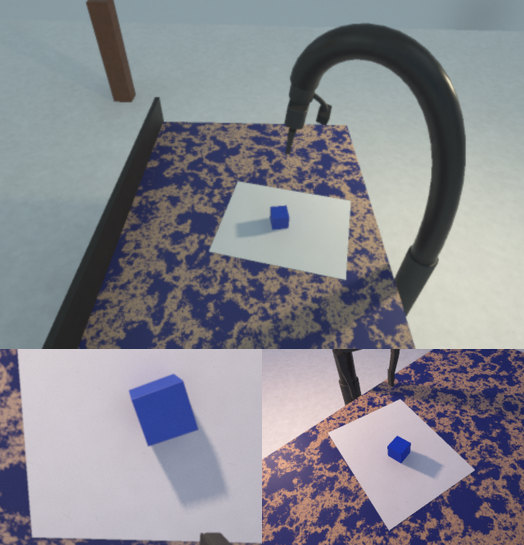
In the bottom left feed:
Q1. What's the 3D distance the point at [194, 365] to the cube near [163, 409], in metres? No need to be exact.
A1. 0.08 m

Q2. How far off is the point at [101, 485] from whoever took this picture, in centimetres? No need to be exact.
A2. 43 cm

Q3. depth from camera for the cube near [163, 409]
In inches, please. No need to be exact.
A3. 14 in

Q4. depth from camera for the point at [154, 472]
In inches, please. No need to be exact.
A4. 17 in

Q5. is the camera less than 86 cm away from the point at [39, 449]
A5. Yep

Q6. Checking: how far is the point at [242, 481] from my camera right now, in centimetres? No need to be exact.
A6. 44 cm

